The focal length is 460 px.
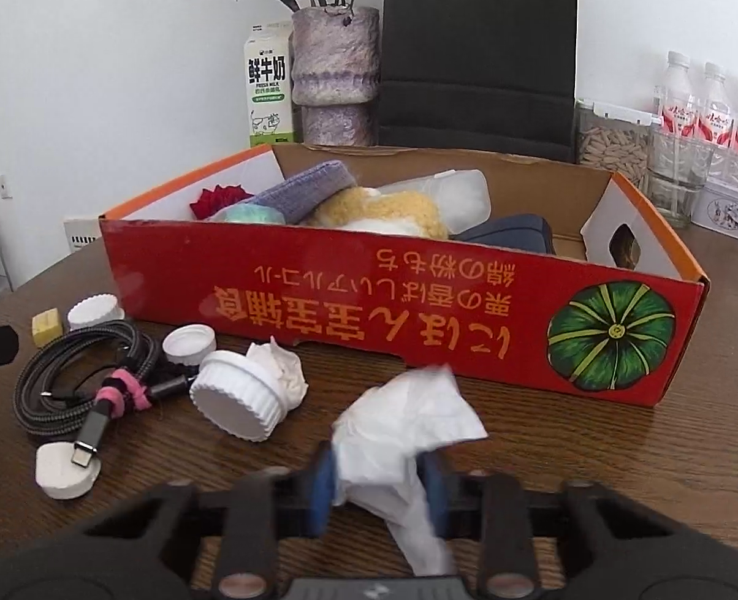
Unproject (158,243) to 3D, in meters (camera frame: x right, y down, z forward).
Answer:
(-0.116, -0.034, 0.233)

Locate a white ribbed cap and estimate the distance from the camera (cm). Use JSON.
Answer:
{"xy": [237, 395], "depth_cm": 16.3}

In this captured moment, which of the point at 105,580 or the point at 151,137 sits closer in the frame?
the point at 105,580

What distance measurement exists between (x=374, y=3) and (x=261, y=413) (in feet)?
2.200

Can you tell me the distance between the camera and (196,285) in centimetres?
24.0

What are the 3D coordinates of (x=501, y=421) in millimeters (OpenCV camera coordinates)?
(59, 54, 192)

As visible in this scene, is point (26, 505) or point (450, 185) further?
point (450, 185)

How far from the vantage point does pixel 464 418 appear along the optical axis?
0.413 feet

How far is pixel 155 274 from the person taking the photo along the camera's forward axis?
0.809ft

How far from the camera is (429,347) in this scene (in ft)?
0.705

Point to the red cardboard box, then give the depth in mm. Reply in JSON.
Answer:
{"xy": [378, 312], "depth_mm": 213}

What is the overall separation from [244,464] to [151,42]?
946mm

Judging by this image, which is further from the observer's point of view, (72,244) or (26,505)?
(72,244)

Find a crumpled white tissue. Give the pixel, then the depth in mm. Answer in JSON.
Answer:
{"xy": [409, 429], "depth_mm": 123}

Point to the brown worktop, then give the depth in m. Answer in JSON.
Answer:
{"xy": [684, 484], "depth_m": 0.150}

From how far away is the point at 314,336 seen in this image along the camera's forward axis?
0.234 meters

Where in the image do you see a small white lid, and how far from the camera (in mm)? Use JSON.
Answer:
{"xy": [189, 346], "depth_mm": 232}

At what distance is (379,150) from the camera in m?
0.405

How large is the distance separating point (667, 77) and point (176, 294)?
65.8 cm

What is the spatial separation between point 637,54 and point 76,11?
1.185 metres

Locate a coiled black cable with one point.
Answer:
[72, 374]

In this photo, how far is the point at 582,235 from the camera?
37.8cm

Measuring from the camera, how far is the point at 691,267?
0.170 meters
